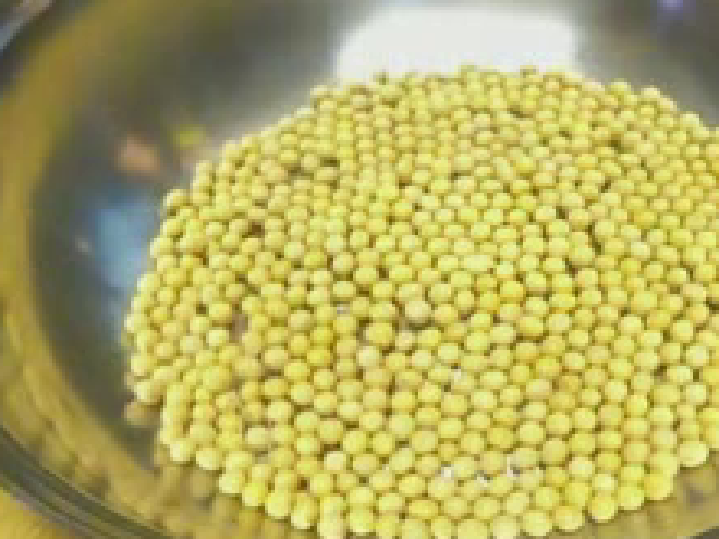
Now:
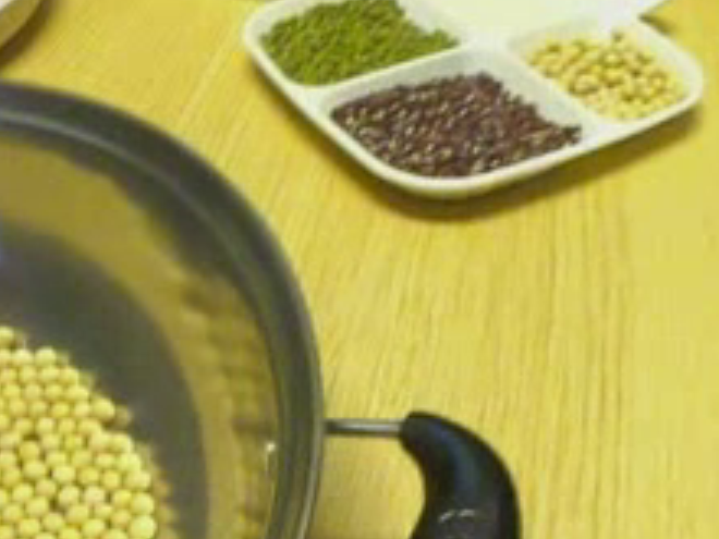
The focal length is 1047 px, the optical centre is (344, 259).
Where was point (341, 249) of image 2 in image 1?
out of view
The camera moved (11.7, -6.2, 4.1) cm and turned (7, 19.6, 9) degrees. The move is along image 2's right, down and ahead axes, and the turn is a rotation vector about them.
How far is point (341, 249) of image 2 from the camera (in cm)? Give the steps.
Match in image 1: out of view, so can't triangulate
Depth ≈ 34.3 cm
